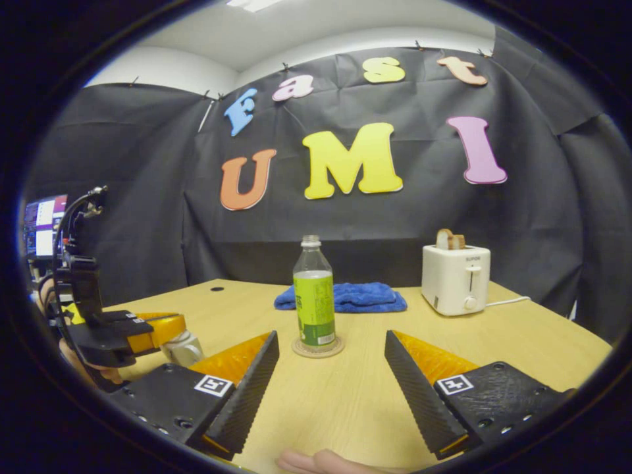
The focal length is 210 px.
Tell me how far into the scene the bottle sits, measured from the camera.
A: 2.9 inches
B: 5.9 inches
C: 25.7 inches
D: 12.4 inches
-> D
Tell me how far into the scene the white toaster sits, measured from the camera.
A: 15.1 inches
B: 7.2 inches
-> A
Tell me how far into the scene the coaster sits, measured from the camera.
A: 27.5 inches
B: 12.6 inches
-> B
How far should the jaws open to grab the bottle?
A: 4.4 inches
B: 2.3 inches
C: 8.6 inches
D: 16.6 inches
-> B
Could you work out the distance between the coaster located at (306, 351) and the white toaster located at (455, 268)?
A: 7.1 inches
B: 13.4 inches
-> B
